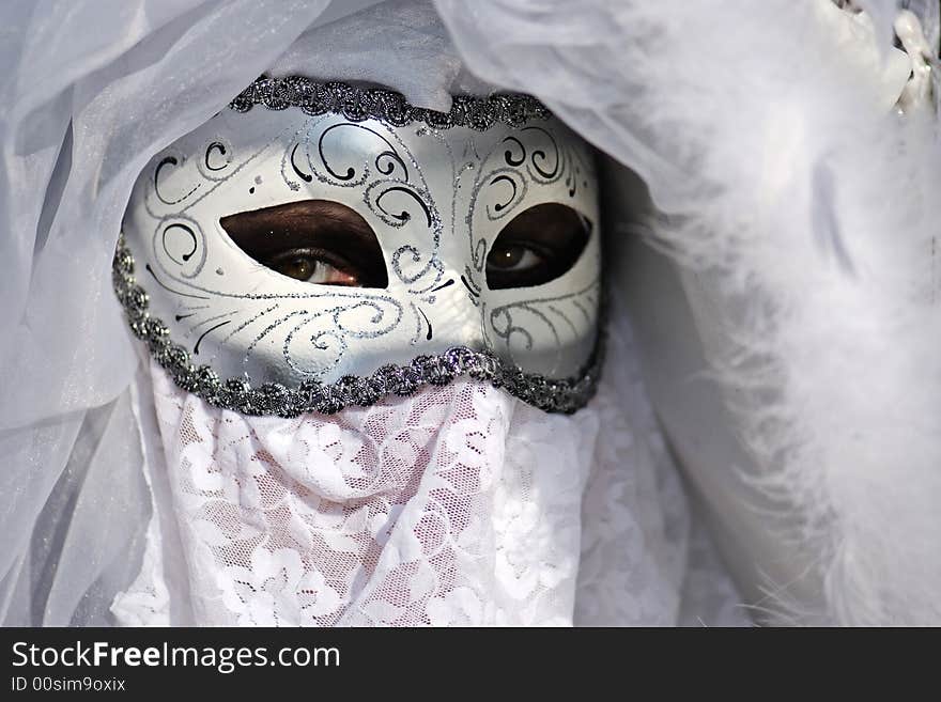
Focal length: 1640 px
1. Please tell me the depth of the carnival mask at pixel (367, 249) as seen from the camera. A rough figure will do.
Roughly 55 centimetres from the viewpoint.
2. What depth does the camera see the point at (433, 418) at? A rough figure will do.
Looks like 55 centimetres.
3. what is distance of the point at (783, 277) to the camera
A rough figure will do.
The point at (783, 277) sits about 50 centimetres away.
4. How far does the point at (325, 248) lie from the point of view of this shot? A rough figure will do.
Looks like 55 centimetres.
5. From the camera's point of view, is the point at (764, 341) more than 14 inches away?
Yes
